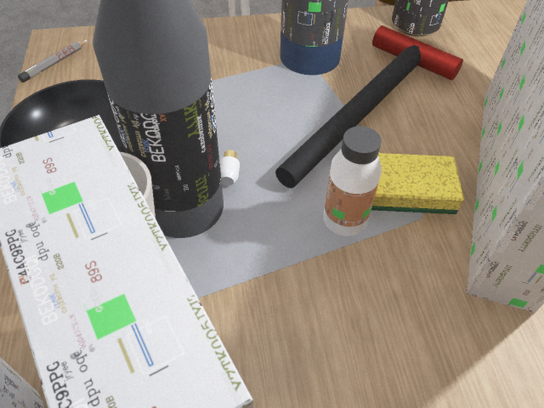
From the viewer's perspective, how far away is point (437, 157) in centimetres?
49.7

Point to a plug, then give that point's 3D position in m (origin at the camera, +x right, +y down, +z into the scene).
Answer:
(229, 167), at (-0.041, -0.035, 0.489)

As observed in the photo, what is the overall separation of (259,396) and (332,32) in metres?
0.400

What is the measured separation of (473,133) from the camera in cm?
55.4

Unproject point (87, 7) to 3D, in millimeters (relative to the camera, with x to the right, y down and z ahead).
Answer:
(-786, -837, 2143)

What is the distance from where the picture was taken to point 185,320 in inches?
7.53

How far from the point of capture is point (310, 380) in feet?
1.259

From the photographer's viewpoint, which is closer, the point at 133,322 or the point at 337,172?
the point at 133,322

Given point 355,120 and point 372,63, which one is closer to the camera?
point 355,120

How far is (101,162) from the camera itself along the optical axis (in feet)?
0.790

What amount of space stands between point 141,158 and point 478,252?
0.288 meters

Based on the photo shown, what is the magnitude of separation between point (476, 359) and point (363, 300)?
98 mm

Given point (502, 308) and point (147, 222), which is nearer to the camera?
point (147, 222)

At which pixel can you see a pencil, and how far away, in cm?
[50, 61], 61.0 cm

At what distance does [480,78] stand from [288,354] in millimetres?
423

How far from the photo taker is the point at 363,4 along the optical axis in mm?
2186

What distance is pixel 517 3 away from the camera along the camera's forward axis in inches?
28.38

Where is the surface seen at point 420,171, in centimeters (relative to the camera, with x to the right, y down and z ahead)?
(14.3, -3.2, 48.5)

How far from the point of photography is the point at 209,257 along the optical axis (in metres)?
0.450
